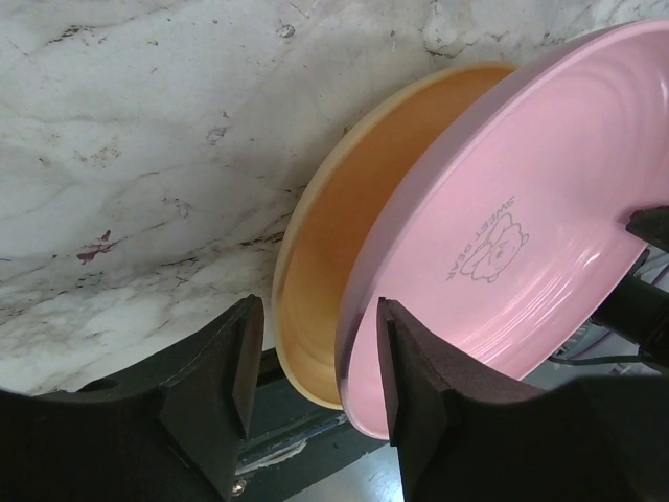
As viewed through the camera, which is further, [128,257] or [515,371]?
[515,371]

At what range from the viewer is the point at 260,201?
0.17 metres

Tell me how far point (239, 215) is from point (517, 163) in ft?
0.37

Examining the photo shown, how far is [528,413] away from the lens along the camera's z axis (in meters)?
0.04

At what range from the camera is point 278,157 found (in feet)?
0.55

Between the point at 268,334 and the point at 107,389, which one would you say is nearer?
the point at 107,389

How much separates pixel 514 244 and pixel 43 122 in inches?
7.57

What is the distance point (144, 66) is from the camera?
127 millimetres

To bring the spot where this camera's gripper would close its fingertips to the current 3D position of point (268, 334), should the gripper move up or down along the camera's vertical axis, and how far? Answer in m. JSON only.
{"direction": "down", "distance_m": 0.022}

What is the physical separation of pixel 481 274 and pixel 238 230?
0.12m

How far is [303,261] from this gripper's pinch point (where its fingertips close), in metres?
0.04

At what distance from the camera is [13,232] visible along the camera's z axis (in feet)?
0.42

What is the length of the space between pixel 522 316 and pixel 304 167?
15.6cm

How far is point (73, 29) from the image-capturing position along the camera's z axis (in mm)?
113

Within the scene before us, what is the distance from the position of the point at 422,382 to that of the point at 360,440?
27.0 centimetres

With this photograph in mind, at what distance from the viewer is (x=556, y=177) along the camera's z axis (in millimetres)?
182

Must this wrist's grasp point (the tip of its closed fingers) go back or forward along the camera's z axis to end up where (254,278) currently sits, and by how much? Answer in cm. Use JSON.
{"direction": "forward", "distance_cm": 4.1}

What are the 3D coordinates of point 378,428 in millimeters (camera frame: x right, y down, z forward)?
(18, 76, 181)

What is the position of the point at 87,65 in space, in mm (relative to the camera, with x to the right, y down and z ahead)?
(-73, -56, 118)

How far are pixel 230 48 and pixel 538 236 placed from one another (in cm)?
16.5

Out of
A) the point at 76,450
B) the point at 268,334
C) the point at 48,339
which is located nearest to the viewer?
the point at 76,450

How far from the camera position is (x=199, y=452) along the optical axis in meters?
0.08

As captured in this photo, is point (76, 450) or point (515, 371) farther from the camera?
point (515, 371)

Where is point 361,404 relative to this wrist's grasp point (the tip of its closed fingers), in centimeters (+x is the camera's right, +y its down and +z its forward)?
(1.6, 4.2, 2.0)

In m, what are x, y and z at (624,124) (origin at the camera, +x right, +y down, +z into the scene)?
(0.123, -0.056, 0.174)

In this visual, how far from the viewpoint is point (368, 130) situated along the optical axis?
15.0 centimetres

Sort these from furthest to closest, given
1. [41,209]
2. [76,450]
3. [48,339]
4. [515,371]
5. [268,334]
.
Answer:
[515,371], [268,334], [48,339], [41,209], [76,450]
